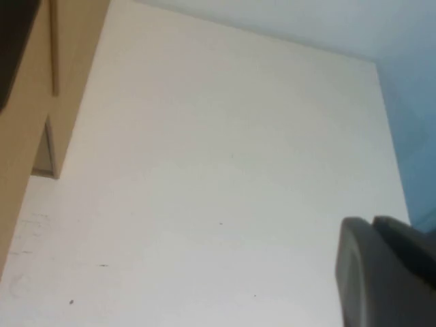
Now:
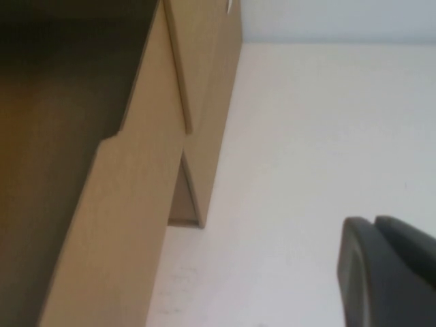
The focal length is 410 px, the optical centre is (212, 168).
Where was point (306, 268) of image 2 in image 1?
[147, 218]
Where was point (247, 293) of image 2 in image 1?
[95, 238]
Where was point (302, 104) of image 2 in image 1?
[161, 72]
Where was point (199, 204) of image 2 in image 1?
[56, 157]
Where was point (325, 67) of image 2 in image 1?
[185, 40]
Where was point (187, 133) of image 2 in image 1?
[53, 96]
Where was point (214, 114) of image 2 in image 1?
[78, 72]
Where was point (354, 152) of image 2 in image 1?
[199, 124]
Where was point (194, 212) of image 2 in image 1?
[50, 163]
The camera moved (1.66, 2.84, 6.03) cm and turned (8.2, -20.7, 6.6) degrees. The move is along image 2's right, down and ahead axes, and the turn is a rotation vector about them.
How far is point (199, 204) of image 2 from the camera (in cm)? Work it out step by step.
Match in image 1: (56, 157)
Lens distortion: small
With the camera's turn undone = (56, 157) rotated by (-8.2, 20.7, -6.6) degrees = (213, 224)
Shift in y = 224 − 204 = 20 px
Pixels from centre = 224 − 168 = 56 px
Depth = (focal length × move down − pixels from centre × move ahead) / shift = (410 × 2.84 − 56 × 6.03) / 20 = (1164.4 − 337.68) / 20 = 826.72 / 20 = 41.3 cm
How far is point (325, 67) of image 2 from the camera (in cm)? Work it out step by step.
Match in image 1: (185, 40)
Lens distortion: small
With the camera's turn undone = (185, 40) rotated by (-8.2, 20.7, -6.6) degrees = (323, 94)
Shift in y = 94 − 67 = 27 px
Pixels from centre = 94 − 168 = -74 px
Depth = (focal length × move down − pixels from centre × move ahead) / shift = (410 × 2.84 − (-74) × 6.03) / 27 = (1164.4 − (-446.22)) / 27 = 1610.62 / 27 = 59.7 cm
